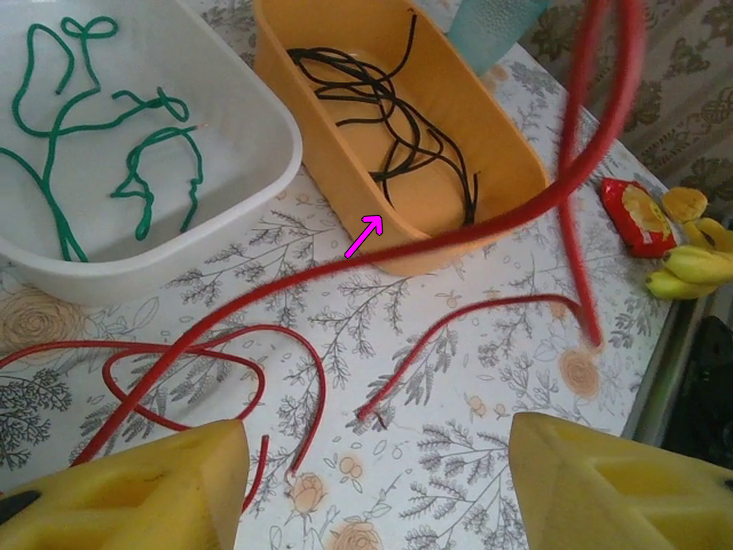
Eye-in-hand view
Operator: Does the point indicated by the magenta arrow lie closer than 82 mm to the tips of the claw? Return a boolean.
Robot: false
